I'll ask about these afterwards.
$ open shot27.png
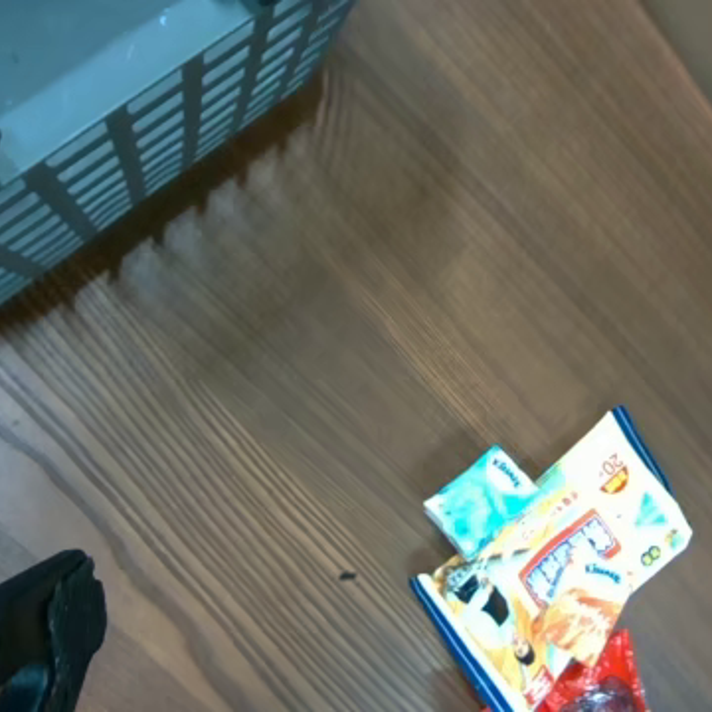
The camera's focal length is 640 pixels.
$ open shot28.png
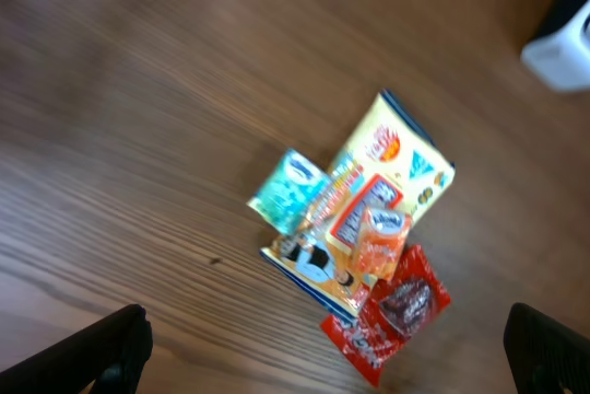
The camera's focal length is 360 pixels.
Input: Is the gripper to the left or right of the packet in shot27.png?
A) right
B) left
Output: B
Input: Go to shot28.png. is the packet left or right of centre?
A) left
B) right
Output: B
